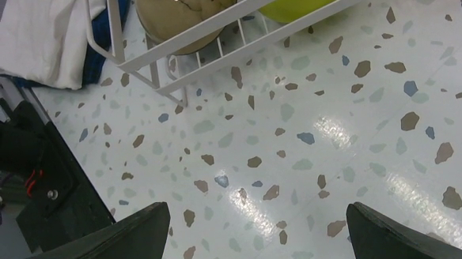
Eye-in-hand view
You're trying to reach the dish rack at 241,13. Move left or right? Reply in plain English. To line up with the dish rack at 241,13, the gripper must shift left.
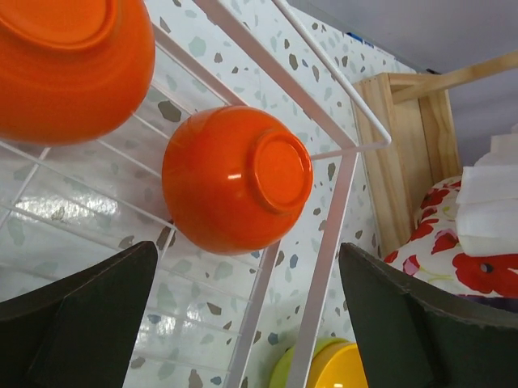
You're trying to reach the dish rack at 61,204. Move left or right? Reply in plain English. To line up with the dish rack at 61,204, the gripper must shift left.
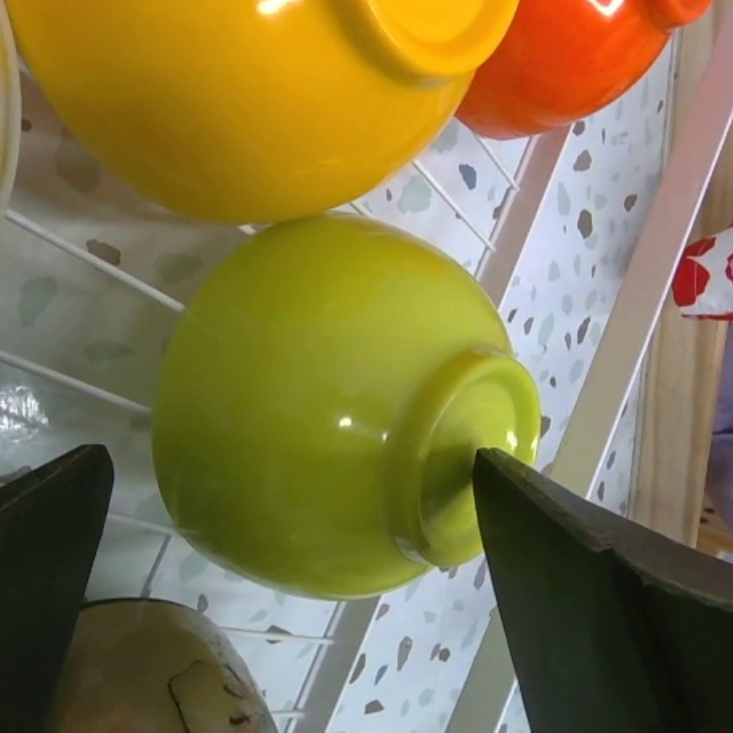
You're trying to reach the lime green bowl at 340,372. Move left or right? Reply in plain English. To line up with the lime green bowl at 340,372, the gripper must shift right.
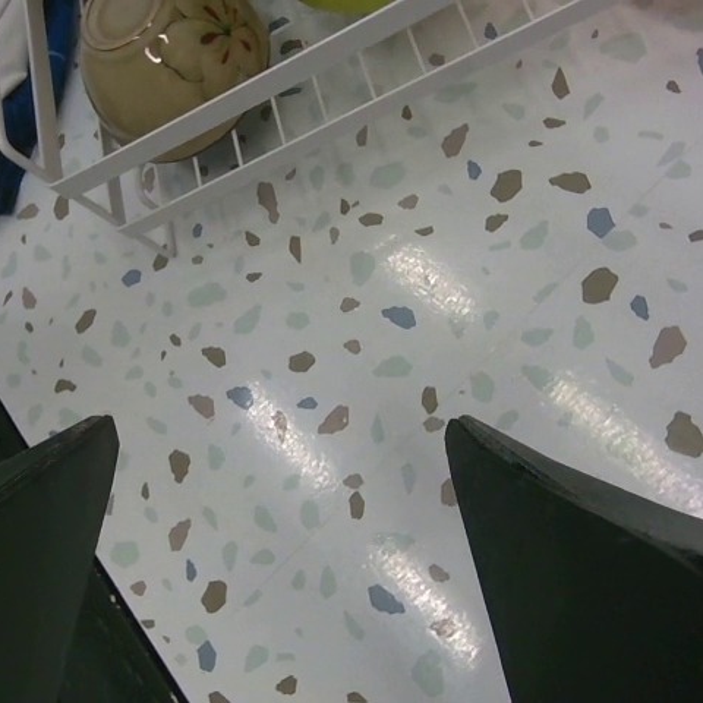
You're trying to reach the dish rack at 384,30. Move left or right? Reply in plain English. To line up with the dish rack at 384,30, the gripper must shift right.
